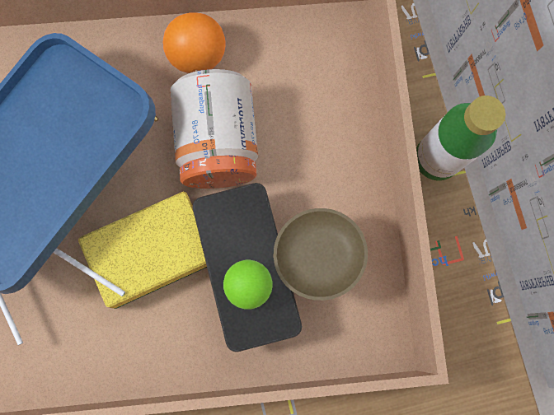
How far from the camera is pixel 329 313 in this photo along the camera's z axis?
67.6cm

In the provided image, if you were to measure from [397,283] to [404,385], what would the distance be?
0.387 ft

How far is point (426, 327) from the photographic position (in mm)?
622

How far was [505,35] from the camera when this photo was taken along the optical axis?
1.199 m

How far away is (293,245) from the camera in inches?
25.17

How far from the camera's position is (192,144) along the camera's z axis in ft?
2.051

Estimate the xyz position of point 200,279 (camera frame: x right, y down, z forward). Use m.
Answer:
(-0.074, 0.070, 0.675)

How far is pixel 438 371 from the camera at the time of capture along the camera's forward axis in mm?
600

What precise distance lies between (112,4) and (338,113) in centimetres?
25.0

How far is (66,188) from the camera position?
609 mm

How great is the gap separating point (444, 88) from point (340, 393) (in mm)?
1010

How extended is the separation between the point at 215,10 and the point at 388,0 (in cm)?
18.1

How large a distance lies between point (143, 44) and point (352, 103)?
223mm

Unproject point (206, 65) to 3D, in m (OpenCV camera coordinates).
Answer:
(-0.068, -0.138, 0.676)

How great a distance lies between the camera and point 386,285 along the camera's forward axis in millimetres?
684

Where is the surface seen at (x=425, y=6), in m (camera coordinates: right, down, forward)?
(0.318, -0.430, 1.499)

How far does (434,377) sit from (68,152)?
1.229ft

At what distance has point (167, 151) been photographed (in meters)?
0.697
